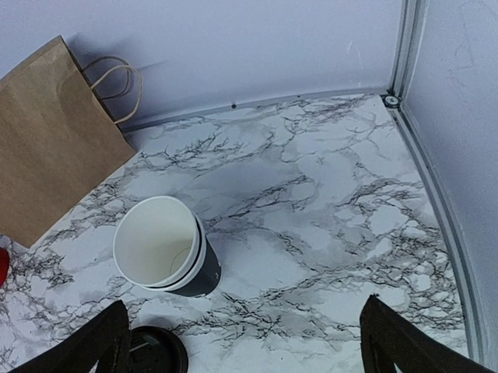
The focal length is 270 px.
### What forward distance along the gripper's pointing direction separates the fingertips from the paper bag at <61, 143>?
Close to 29.6 cm.

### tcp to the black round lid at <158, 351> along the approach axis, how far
That'd be 8.3 cm.

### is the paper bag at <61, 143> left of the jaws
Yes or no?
Yes

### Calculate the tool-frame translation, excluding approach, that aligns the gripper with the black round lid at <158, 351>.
You'd move 9.5 cm to the left and 19.1 cm down.

